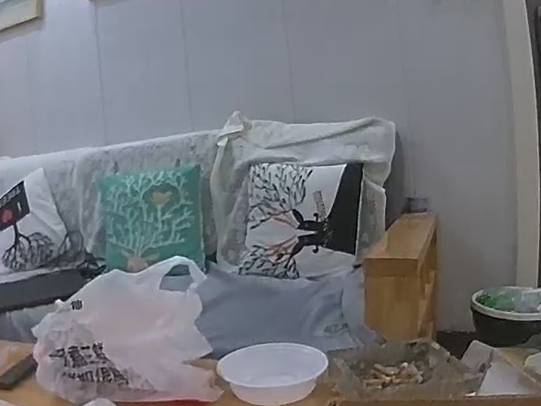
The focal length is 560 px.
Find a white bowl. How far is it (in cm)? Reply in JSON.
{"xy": [265, 375], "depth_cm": 70.0}
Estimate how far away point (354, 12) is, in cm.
168.3
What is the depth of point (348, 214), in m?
1.666
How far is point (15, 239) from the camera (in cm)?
215.8
